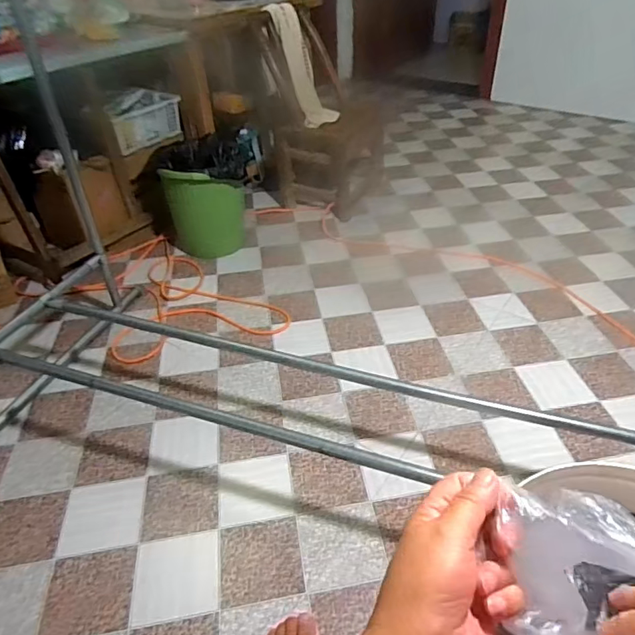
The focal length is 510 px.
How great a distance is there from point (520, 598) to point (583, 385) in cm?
95.7

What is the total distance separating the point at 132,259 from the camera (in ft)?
5.217

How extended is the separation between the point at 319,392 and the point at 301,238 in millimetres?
715

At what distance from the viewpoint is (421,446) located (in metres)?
1.031

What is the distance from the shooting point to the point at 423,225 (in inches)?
69.93

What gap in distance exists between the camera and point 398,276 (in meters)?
1.552

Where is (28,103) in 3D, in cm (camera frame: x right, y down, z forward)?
(-88.5, -65.8, 159.3)

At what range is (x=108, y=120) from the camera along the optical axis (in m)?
1.473

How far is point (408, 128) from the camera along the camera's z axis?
7.852ft

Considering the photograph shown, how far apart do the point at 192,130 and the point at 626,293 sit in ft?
4.690

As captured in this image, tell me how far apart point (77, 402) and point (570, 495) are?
108.7 cm

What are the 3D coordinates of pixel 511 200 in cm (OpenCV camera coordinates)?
(71.2, -42.8, 182.6)

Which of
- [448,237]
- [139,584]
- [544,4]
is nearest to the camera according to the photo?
[139,584]

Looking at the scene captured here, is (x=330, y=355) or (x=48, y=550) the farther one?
(x=330, y=355)

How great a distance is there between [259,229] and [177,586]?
117.6 centimetres

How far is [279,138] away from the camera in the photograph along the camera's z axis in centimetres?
177.7

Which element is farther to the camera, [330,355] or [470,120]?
[470,120]

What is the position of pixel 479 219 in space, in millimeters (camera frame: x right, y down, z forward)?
(575, -345, 1769)

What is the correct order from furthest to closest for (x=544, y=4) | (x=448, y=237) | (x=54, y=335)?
(x=544, y=4)
(x=448, y=237)
(x=54, y=335)

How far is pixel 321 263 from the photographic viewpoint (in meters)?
1.608

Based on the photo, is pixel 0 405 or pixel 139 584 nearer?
pixel 139 584

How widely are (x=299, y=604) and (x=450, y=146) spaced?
1.966 meters

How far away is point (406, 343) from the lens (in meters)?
1.291
